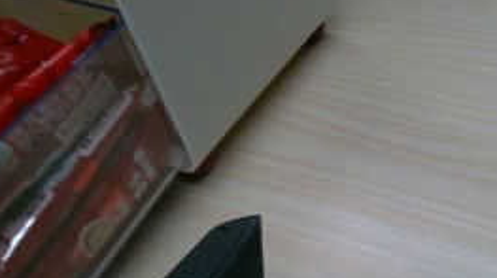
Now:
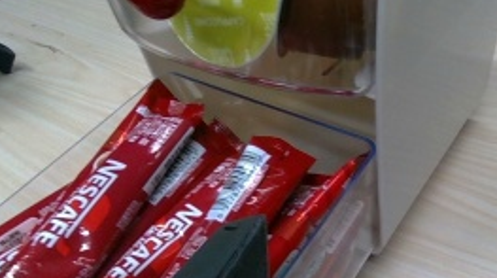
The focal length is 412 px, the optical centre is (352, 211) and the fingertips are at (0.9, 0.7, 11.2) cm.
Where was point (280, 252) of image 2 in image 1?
out of view
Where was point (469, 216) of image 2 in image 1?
[316, 130]
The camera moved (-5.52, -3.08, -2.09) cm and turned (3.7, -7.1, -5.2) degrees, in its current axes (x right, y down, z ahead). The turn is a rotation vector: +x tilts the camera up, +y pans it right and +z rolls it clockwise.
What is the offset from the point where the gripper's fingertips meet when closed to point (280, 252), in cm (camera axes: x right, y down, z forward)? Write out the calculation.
Match in image 1: out of view, so can't triangulate
Depth by eye: about 13.2 cm
Right of the camera = (x - centre x) * depth / focal length = (280 - 352) * 13.2 / 412 = -2.3 cm
Down from the camera = (y - centre y) * depth / focal length = (252 - 211) * 13.2 / 412 = 1.3 cm
From the fingertips = (right, down, depth) - fingertips = (-2.3, 1.3, 13.2) - (0.9, 0.7, 11.2) = (-3.2, 0.6, 2.0) cm
Between the fingers? no
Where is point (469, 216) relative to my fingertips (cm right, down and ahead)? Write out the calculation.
Match in image 1: (316, 130)
Lens distortion: small
Without the rotation = (316, 130) rotated by (-3.7, 7.1, 5.2) degrees = (373, 157)
Parallax in x = 373 - 469 = -96 px
Pixels from centre = 373 - 352 = 21 px
Depth = (focal length * move right - pixels from centre * move ahead) / parallax = (412 * (-5.52) - 21 * (-2.09)) / (-96) = (-2274.24 - (-43.89)) / (-96) = -2230.35 / (-96) = 23.2 cm
Right of the camera = (x - centre x) * depth / focal length = (469 - 352) * 23.2 / 412 = 6.6 cm
Down from the camera = (y - centre y) * depth / focal length = (216 - 211) * 23.2 / 412 = 0.3 cm
From the fingertips = (right, down, depth) - fingertips = (6.6, 0.3, 23.2) - (0.9, 0.7, 11.2) = (5.7, -0.4, 12.0) cm
Between the fingers? no
